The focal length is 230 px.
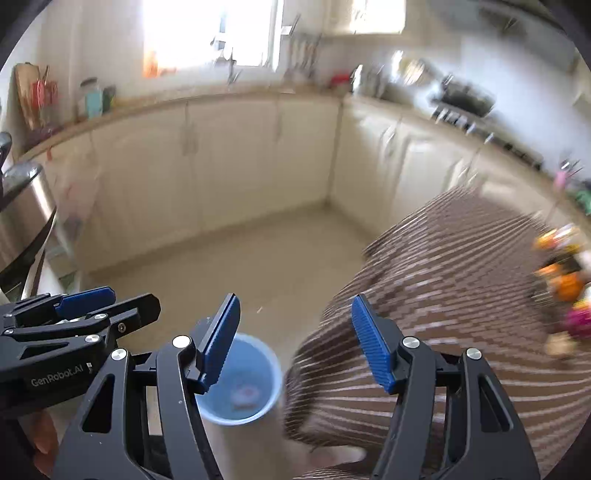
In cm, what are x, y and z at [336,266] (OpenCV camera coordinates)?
(21.6, 13.3, 114.9)

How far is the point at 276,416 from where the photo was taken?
57.4cm

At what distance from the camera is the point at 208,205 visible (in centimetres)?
107.5

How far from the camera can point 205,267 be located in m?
1.07

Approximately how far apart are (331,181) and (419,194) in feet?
2.09

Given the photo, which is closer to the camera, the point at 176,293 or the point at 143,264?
the point at 176,293

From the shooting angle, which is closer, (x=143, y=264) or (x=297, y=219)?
(x=143, y=264)

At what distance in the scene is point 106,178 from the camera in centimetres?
68.9

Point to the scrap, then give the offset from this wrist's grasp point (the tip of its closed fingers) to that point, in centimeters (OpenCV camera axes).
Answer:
[245, 395], offset (-15.9, 46.8, 47.8)

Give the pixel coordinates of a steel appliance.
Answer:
(21, 214)

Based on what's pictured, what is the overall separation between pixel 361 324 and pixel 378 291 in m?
0.10

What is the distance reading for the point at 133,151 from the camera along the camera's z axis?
0.71 m

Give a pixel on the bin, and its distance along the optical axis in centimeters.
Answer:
(273, 373), 47.6 centimeters

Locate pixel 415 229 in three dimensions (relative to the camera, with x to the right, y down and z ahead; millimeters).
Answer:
(122, -12, 207)

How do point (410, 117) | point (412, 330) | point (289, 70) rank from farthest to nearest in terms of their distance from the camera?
point (289, 70) → point (410, 117) → point (412, 330)

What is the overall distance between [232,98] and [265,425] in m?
1.25

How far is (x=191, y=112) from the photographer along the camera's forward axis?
0.76 metres

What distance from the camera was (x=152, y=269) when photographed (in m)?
1.01

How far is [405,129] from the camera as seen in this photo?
34.95 inches

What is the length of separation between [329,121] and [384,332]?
132.4cm
